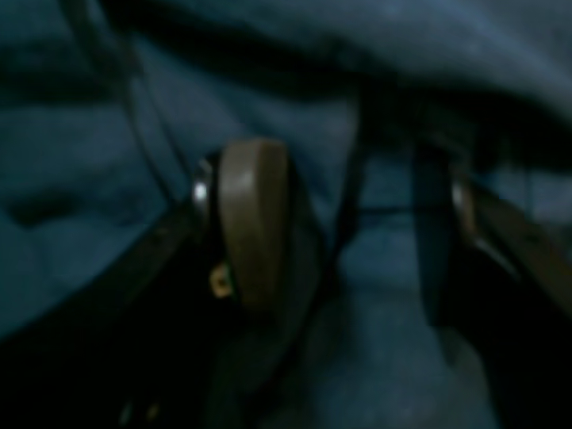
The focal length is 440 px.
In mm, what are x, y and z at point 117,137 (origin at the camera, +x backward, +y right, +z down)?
(-109, -39, -18)

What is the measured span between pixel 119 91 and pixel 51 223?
4.0 cm

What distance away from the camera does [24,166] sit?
112 mm

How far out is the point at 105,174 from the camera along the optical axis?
0.361ft

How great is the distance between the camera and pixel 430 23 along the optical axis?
81 mm

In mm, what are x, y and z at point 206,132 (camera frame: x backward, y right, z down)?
(-107, -18, -20)

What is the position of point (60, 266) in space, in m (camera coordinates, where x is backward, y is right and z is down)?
(-0.121, -0.057, 0.013)

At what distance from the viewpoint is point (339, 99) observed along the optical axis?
9.8 cm

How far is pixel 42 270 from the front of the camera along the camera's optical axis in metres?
0.122

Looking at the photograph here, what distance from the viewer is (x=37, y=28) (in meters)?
0.099

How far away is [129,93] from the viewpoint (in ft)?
0.351

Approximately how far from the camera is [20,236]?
0.123 m

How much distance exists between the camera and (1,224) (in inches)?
4.85
